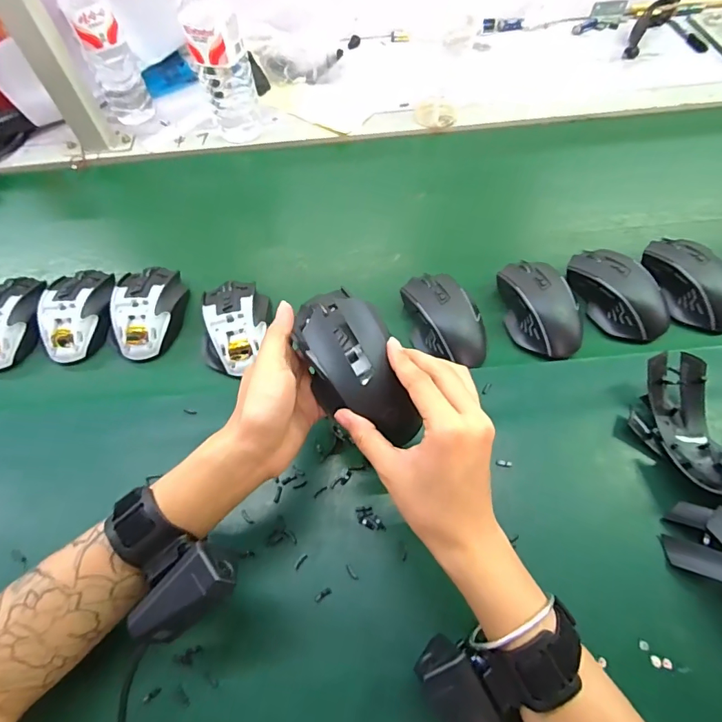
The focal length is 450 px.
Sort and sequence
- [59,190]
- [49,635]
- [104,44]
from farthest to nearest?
[59,190]
[104,44]
[49,635]

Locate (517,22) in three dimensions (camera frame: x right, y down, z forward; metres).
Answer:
(0.270, -0.587, 0.782)

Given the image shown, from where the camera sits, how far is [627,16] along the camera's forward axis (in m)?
0.80

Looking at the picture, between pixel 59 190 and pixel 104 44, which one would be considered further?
pixel 59 190

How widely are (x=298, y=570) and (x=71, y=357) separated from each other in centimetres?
33.2

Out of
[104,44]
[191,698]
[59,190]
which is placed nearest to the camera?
[191,698]

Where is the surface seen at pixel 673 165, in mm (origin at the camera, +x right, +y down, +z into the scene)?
(410, -256, 592)

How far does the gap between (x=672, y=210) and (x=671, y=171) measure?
0.07 m

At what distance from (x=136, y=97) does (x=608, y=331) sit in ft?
2.38

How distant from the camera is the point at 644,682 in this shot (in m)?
0.31

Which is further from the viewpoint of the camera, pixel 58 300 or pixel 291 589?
pixel 58 300

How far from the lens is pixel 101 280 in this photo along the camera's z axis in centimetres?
50.1

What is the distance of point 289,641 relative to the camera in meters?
0.34

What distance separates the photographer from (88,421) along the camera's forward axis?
46.0 centimetres

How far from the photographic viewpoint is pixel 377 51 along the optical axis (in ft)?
2.60

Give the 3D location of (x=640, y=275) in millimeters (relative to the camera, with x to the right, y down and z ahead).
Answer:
(284, -87, 459)

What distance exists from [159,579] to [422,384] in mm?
207

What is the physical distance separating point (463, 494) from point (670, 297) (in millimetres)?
366

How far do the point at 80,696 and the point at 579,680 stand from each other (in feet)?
1.08

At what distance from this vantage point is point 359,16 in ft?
2.57

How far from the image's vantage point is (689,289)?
45.6 cm

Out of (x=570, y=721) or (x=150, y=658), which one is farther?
(x=150, y=658)

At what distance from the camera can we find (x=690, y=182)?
58.4 cm
